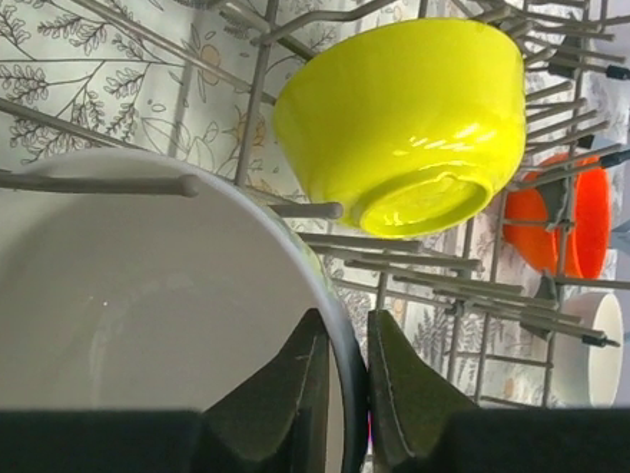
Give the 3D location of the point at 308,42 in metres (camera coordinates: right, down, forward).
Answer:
(-0.003, -0.103, 0.327)

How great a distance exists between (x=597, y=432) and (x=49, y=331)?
0.178 m

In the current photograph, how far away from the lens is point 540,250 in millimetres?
487

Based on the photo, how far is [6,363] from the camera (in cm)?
17.9

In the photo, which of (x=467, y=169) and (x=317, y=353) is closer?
(x=317, y=353)

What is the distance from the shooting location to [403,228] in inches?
10.66

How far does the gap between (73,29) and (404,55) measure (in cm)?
12.1

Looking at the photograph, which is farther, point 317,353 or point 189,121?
point 189,121

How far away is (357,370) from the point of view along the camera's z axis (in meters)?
0.123

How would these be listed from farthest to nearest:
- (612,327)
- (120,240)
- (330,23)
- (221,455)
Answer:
(612,327) > (330,23) > (120,240) > (221,455)

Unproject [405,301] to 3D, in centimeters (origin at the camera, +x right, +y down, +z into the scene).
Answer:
(6.1, 4.3, 40.6)

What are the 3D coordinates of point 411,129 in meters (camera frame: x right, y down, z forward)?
(0.035, -0.038, 0.220)

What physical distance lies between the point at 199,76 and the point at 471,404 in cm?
22.4

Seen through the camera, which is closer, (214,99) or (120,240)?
(120,240)

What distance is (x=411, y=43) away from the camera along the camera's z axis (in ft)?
0.735

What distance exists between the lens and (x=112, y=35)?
0.242m

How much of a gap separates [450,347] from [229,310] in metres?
0.308

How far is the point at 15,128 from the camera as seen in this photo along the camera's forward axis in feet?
0.705

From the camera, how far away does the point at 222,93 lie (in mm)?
284

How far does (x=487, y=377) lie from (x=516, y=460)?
0.506 metres

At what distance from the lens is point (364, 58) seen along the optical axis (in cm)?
22.6

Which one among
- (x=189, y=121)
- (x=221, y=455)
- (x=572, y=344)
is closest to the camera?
(x=221, y=455)

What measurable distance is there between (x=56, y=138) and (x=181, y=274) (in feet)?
0.273
